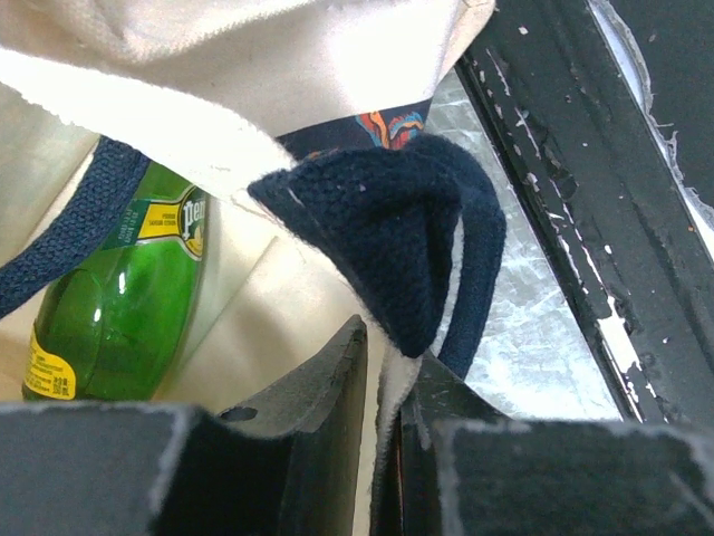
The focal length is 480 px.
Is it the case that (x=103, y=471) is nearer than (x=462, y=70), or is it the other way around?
(x=103, y=471)

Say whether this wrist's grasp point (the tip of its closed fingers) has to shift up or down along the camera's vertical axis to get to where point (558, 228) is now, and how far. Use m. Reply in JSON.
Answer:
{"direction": "up", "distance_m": 0.039}

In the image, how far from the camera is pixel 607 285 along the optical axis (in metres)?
0.235

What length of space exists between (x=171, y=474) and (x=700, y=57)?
10.76 inches

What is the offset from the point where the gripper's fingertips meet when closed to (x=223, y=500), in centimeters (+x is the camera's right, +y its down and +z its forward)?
(-1.9, 0.1, -10.8)

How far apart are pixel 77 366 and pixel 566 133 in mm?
277

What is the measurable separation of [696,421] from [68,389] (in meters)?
0.320

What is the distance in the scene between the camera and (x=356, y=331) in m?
0.131

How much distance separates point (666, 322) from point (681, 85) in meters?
0.115

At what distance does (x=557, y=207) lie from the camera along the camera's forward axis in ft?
0.782

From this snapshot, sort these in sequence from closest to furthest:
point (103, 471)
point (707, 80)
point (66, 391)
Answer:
point (103, 471), point (707, 80), point (66, 391)

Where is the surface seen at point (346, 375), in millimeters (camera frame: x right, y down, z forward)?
(-2, 22, 97)

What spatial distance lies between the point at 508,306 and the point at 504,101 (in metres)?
0.107

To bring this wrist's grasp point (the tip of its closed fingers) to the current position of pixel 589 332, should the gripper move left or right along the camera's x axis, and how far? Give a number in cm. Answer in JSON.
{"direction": "right", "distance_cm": 11.3}

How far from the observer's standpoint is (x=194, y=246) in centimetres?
28.3

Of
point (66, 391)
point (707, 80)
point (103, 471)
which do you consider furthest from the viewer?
point (66, 391)

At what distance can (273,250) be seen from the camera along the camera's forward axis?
28.5cm

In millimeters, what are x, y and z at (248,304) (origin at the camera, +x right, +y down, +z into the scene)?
(-63, 21, 292)

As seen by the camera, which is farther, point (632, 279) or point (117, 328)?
point (117, 328)

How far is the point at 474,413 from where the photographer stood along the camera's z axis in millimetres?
76

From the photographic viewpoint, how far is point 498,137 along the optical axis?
0.245 m

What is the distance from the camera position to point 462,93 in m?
0.248

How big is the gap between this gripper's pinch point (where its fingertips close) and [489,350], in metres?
0.125

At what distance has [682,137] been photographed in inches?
8.51

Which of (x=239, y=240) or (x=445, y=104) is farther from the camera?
(x=239, y=240)

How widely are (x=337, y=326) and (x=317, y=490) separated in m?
0.214

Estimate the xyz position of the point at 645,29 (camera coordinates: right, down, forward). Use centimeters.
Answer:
(13.8, -11.4, 21.7)
